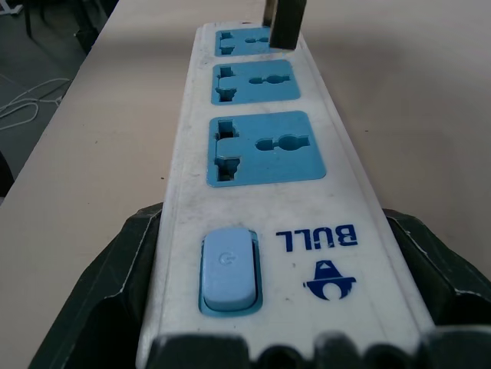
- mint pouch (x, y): no mint pouch in this image
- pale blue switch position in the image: (227,270)
